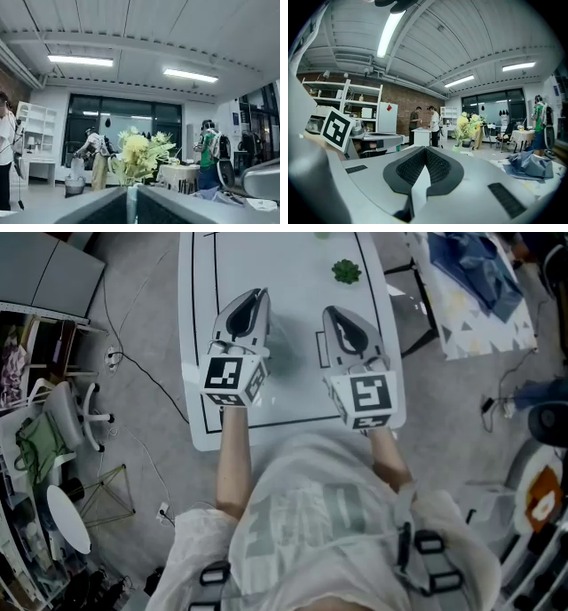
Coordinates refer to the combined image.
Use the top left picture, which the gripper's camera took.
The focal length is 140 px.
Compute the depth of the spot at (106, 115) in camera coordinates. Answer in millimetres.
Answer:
4227
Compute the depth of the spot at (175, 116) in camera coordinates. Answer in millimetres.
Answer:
4645
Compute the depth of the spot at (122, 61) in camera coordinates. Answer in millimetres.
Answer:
3087
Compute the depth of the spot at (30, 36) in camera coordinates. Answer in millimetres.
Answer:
1998
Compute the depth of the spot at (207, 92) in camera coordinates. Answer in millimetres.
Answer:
4536
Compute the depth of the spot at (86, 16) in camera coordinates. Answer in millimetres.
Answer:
1900
